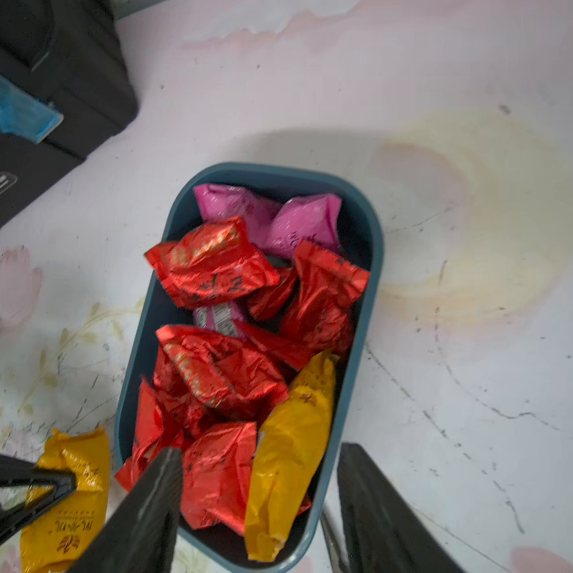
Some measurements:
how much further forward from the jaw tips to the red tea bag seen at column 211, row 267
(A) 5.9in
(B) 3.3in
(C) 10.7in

(A)

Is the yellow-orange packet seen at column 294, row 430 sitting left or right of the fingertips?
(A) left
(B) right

(B)

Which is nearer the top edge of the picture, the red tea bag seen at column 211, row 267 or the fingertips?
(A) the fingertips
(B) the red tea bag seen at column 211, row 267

(B)

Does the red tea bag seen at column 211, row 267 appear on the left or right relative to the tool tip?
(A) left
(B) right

(A)

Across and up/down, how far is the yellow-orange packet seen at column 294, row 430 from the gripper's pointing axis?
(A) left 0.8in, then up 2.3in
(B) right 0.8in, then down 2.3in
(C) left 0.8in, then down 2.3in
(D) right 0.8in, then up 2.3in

(B)

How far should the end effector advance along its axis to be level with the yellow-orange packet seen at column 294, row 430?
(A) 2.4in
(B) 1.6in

(A)

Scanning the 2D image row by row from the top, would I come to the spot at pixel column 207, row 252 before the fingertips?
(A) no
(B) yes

(B)

